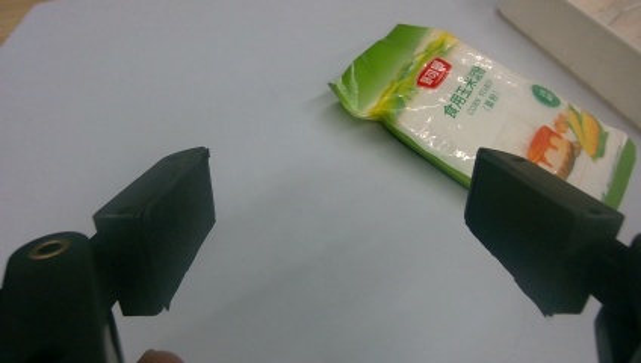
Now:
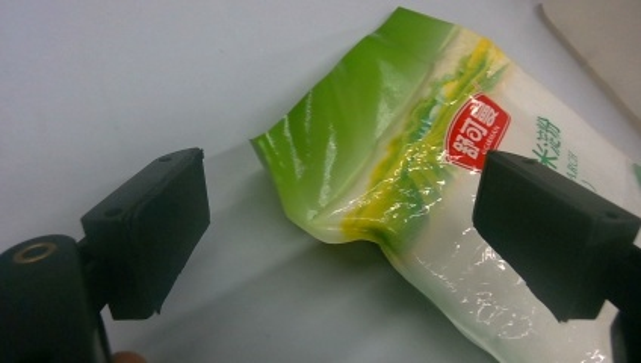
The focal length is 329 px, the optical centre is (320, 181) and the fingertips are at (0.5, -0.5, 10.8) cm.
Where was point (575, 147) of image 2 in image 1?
[492, 77]
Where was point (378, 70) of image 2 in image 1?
[384, 54]
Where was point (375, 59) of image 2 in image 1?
[383, 50]
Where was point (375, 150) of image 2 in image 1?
[383, 85]
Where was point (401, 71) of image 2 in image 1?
[396, 53]
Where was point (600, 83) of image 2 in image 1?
[539, 47]
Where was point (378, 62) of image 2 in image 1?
[384, 51]
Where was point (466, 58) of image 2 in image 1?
[432, 43]
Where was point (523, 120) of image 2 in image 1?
[460, 67]
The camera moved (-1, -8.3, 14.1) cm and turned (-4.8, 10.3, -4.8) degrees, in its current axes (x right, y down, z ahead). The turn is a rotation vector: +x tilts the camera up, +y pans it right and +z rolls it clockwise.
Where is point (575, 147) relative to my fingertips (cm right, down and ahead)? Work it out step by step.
Match in image 1: (492, 77)
Lens distortion: small
Corrected for the turn = (492, 77) rotated by (4.8, -10.3, 4.8) degrees = (435, 67)
Disparity in x = 435 - 575 = -140 px
Pixels from centre = 435 - 320 = 115 px
Depth = (focal length × move right - pixels from centre × move ahead) / disparity = (329 × (-1) - 115 × 14.1) / (-140) = (-329 - 1621.5) / (-140) = -1950.5 / (-140) = 13.9 cm
Right of the camera = (x - centre x) × depth / focal length = (575 - 320) × 13.9 / 329 = 10.8 cm
Down from the camera = (y - centre y) × depth / focal length = (147 - 181) × 13.9 / 329 = -1.4 cm
From the fingertips = (right, down, depth) - fingertips = (10.8, -1.4, 13.9) - (0.5, -0.5, 10.8) = (10.3, -0.9, 3.1) cm
Between the fingers? no
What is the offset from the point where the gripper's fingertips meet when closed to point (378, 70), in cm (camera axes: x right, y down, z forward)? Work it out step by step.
Match in image 1: (384, 54)
Lens distortion: small
Corrected for the turn = (384, 54) rotated by (4.8, -10.3, 4.8) degrees = (337, 28)
Disparity in y = 28 - 70 = -42 px
Pixels from centre = 28 - 181 = -153 px
Depth = (focal length × move down - pixels from centre × move ahead) / disparity = (329 × (-8.3) - (-153) × 14.1) / (-42) = (-2730.7 - (-2157.3)) / (-42) = -573.4 / (-42) = 13.7 cm
Right of the camera = (x - centre x) × depth / focal length = (378 - 320) × 13.7 / 329 = 2.4 cm
Down from the camera = (y - centre y) × depth / focal length = (70 - 181) × 13.7 / 329 = -4.6 cm
From the fingertips = (right, down, depth) - fingertips = (2.4, -4.6, 13.7) - (0.5, -0.5, 10.8) = (1.9, -4.1, 2.9) cm
Between the fingers? no
